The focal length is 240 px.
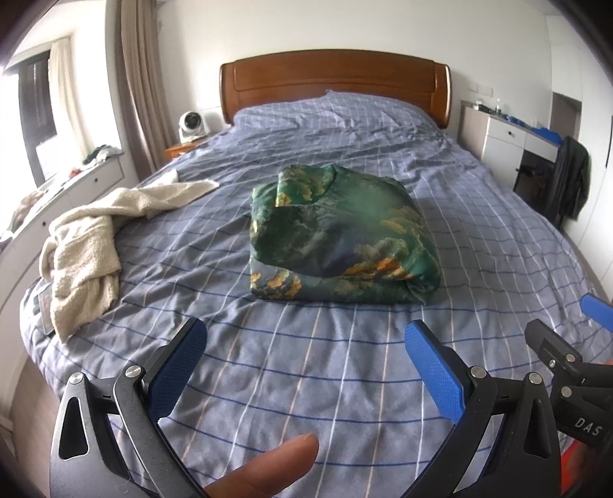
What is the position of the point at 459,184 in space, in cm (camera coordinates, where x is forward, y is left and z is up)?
(61.1, -49.8, 22.0)

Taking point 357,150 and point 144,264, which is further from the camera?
point 357,150

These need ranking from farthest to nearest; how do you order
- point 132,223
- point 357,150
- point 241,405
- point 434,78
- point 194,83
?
point 194,83 → point 434,78 → point 357,150 → point 132,223 → point 241,405

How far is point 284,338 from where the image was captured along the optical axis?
0.28 meters

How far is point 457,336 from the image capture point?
0.25m

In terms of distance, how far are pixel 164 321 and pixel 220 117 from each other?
1.96 metres

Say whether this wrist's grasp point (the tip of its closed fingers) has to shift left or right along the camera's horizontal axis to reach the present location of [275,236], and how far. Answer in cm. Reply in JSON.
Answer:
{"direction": "left", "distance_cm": 2.9}

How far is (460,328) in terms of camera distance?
0.847 feet

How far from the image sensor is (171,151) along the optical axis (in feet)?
5.06

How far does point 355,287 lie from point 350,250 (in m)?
0.07

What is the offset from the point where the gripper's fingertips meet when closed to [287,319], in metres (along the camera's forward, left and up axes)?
(0.169, 0.020, -0.052)

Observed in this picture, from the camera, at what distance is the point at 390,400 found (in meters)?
0.20

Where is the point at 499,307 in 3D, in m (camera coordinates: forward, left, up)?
(0.275, -0.315, -0.088)

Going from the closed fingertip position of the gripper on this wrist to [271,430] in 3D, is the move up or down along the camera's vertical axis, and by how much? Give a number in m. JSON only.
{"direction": "down", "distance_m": 0.145}

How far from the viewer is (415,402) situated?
19.7 centimetres

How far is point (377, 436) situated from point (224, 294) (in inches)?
10.85

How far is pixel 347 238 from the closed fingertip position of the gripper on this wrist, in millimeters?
146

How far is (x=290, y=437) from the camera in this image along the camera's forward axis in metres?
0.18

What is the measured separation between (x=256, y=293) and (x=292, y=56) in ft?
5.62

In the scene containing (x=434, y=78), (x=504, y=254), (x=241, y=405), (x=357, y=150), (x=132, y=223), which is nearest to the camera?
(x=241, y=405)

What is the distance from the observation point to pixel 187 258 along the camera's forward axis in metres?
0.38

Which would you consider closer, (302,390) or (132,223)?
(302,390)

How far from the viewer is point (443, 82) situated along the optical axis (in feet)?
3.78

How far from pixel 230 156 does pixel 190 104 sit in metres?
1.41

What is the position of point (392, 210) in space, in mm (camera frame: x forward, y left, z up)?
(315, -127, 61)

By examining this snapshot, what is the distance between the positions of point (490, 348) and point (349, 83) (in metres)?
1.70

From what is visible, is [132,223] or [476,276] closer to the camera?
[476,276]
